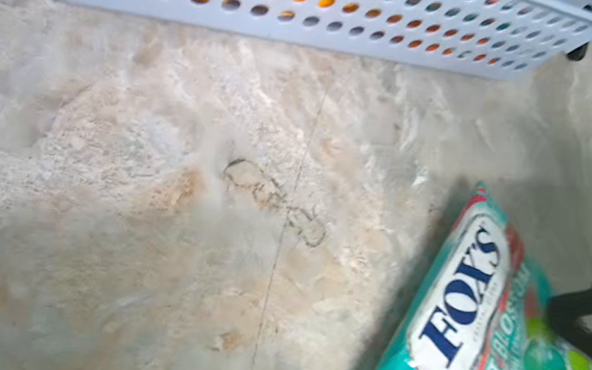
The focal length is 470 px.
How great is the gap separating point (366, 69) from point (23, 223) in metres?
0.200

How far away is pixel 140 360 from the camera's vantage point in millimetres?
180

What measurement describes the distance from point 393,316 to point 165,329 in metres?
0.114

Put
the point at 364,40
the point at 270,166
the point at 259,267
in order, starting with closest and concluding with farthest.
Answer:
the point at 259,267, the point at 270,166, the point at 364,40

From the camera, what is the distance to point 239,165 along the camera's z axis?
0.228 m

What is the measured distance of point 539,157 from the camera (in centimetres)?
35.2

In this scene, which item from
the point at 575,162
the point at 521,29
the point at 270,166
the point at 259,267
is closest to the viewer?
the point at 259,267

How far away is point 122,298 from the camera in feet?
0.605

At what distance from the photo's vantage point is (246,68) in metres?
0.248

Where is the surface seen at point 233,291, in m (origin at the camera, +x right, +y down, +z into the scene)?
(-0.026, 0.042, 0.206)

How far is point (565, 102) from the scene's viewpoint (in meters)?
0.402

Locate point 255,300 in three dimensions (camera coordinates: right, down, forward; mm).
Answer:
(-17, 47, 209)

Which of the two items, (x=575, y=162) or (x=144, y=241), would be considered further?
(x=575, y=162)

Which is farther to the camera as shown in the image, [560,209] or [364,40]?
[560,209]

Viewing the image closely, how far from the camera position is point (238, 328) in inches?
7.95

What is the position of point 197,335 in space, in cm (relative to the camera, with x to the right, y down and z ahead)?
(-3.8, 5.6, 19.3)

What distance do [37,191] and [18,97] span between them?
37 millimetres

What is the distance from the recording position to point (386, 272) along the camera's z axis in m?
0.248

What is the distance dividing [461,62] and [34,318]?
0.921ft

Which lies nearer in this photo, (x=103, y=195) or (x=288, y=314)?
(x=103, y=195)

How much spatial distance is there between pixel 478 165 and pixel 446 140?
1.17 inches

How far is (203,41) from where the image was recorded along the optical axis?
0.789ft

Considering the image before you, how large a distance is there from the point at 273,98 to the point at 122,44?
7.7cm
